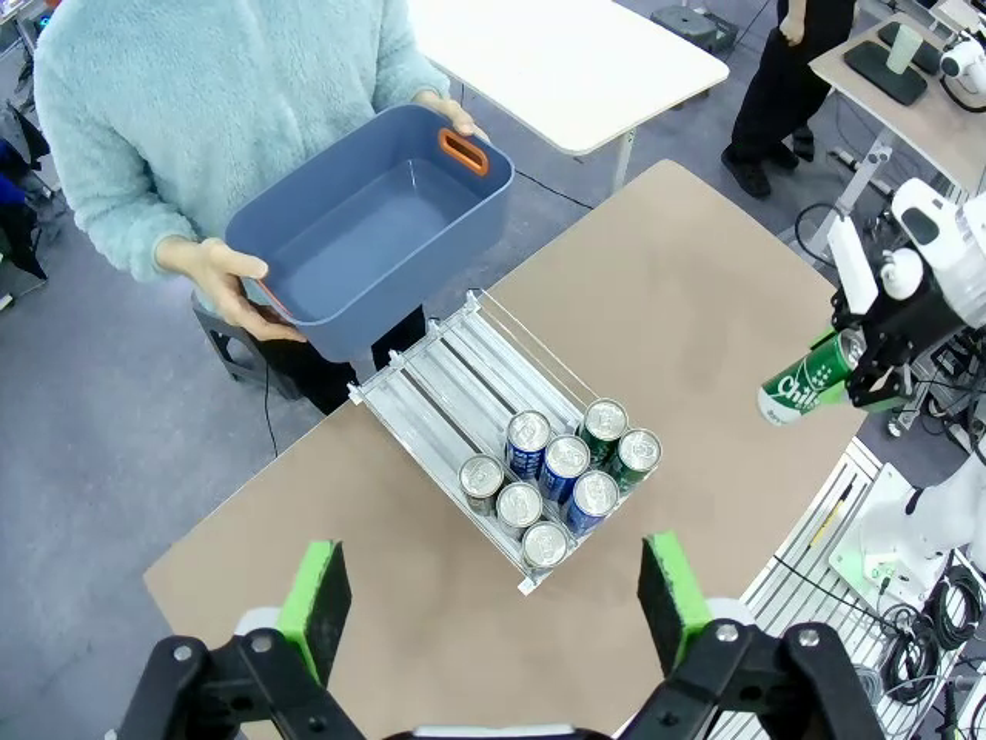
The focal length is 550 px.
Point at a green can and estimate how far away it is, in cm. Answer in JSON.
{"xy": [604, 424], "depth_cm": 63.3}
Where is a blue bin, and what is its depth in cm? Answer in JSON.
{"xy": [392, 211], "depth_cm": 66.7}
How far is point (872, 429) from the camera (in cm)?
175.2
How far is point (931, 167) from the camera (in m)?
2.342
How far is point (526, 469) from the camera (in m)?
0.670
